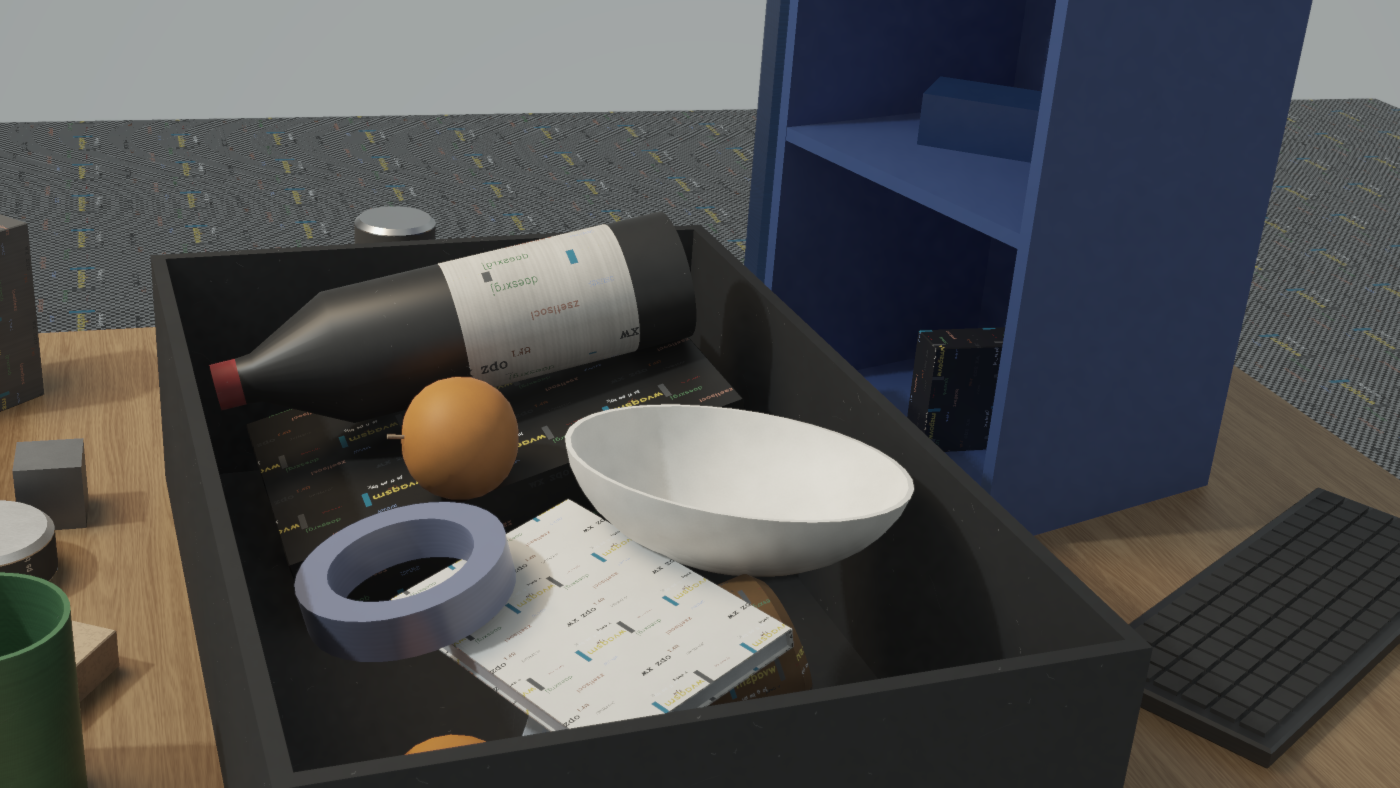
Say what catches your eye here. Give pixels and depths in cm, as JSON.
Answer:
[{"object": "bottle", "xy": [473, 322], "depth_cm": 108.8}, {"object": "block", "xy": [53, 480], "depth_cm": 113.7}]

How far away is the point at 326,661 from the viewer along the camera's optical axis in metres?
1.03

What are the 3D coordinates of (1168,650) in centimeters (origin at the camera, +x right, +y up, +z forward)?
(29.6, -16.2, 108.0)

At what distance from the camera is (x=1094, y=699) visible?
2.603 ft

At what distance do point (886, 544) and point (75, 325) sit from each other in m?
3.16

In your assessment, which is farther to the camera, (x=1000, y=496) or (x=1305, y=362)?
(x=1305, y=362)

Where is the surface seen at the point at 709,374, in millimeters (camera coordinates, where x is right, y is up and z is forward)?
(6, 13, 1129)

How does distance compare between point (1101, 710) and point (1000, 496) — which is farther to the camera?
point (1000, 496)

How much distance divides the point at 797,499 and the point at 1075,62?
1.098 ft

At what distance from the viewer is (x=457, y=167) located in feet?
16.54

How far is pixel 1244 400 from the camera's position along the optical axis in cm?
149.4

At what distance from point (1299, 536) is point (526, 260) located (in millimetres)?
594

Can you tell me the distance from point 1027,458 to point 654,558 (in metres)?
0.41

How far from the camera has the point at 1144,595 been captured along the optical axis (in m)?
1.17

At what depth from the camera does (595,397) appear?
3.713 feet

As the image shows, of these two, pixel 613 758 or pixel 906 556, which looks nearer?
pixel 613 758

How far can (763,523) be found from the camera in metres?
0.84

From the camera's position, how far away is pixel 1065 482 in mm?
1238
